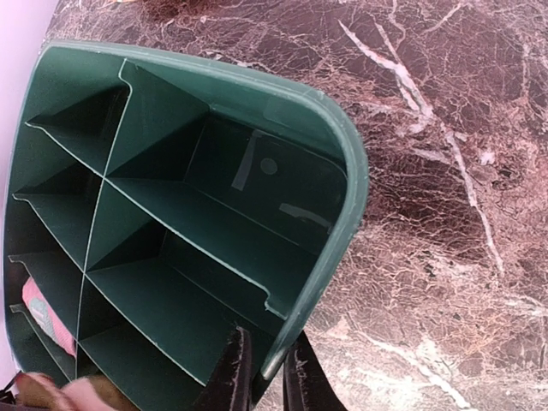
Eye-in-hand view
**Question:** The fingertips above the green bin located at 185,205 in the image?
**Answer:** No.

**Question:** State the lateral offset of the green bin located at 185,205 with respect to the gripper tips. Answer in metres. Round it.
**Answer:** Left 0.04 meters.

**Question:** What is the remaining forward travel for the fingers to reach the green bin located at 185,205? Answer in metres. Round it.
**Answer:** Roughly 0.07 meters.

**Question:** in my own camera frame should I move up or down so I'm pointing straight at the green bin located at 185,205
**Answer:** Up.

